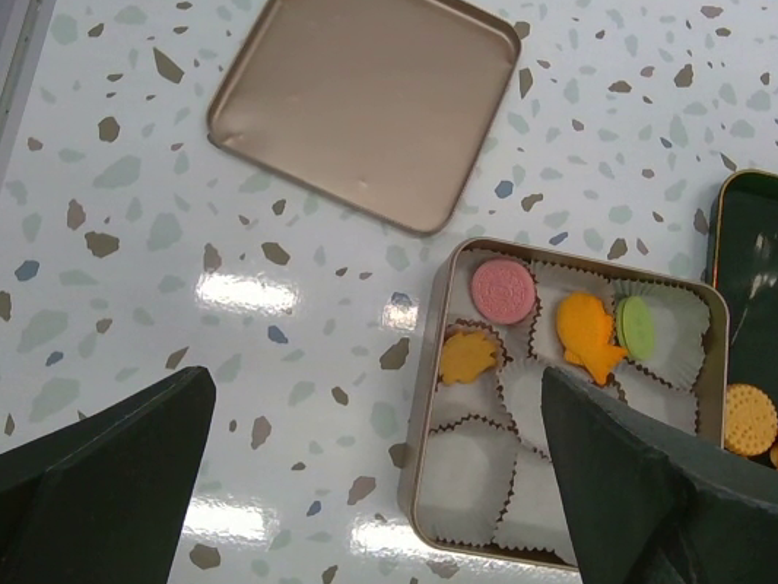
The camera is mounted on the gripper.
Would a left-to-right scan of this photo reach the pink cookie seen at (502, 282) before the lid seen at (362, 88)? no
From a fixed spot the same distance from both, which of the lid or the pink cookie would need more zoom to fill the frame? the pink cookie
Which side of the pink cookie, right or left in the image, would need padding to protect it from a sideways knock against the lid? left
Discarding the one that sits lower in the picture, which of the pink cookie or the lid is kept? the lid
